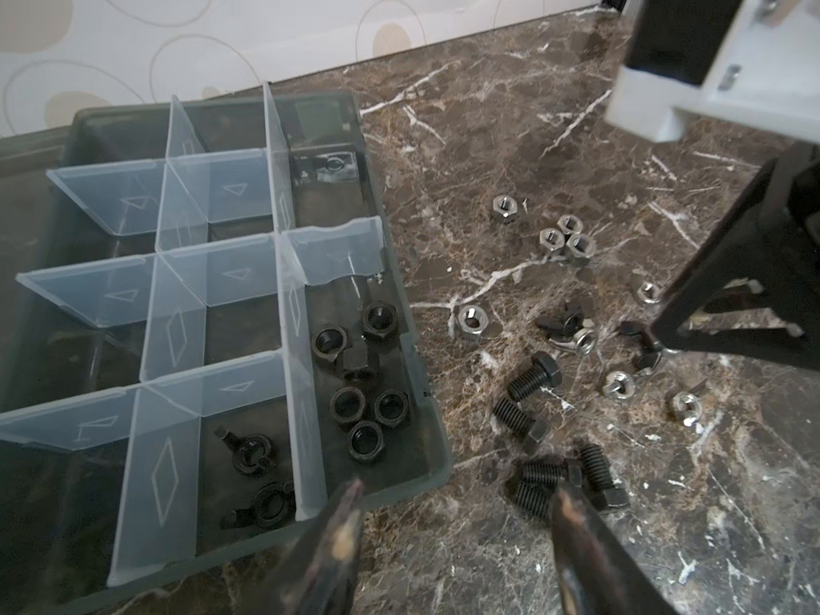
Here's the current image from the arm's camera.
How far to the left or right of where the gripper is pointing is the black screw at pixel x=544, y=374? I need it in metres. Round it. Answer: 0.06 metres right.
Out of the silver nut at pixel x=503, y=206 and the black nut at pixel x=366, y=443, which is closer to the end effector? Answer: The black nut.
Would moving the gripper 0.07 metres in its pointing direction leave it still before the black screw at pixel x=544, y=374? Answer: Yes.
